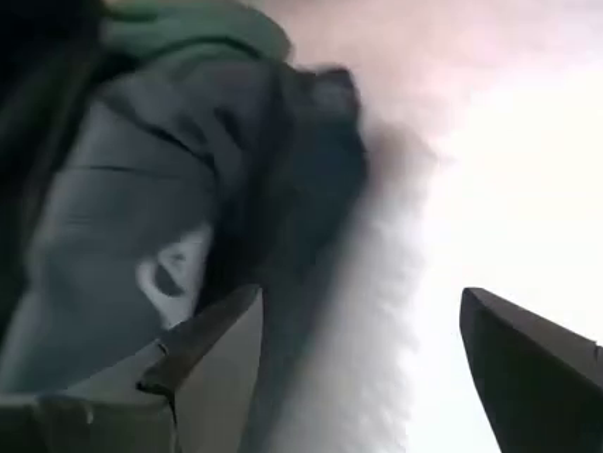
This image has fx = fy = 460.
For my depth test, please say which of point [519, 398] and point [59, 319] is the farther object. I think point [59, 319].
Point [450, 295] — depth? 180 mm or so.
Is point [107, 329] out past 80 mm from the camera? yes
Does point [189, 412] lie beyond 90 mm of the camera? no
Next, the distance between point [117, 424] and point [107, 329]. They're about 121 mm apart.
